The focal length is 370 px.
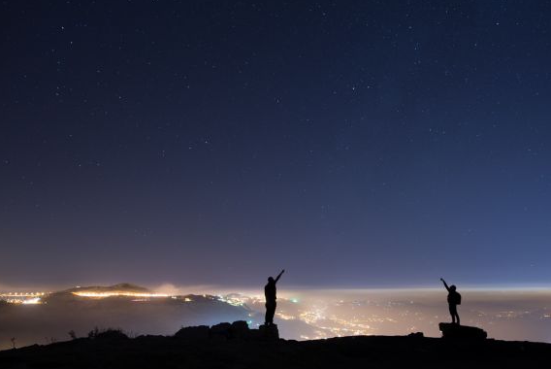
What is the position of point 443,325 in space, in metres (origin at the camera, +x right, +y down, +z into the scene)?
(7.18, 6.04, 15.12)

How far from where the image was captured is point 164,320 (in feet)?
235

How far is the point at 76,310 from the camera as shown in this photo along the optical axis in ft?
216

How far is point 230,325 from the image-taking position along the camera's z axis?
14.1 metres

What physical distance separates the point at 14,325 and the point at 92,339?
169ft

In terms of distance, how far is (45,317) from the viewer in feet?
192

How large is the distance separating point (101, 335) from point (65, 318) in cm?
5714

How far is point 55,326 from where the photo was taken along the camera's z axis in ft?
178

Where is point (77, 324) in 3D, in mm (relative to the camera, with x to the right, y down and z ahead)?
(-31318, 22288, 58181)

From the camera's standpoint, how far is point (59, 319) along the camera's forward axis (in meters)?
58.0

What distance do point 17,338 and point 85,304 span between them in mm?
25992

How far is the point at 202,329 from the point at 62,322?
180 feet

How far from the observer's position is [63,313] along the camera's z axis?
62.4m

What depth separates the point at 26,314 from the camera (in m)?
58.5

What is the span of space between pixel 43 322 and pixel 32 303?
16941 millimetres

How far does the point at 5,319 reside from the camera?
172 feet

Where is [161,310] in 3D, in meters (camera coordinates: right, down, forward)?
(-24.23, 26.92, 77.85)
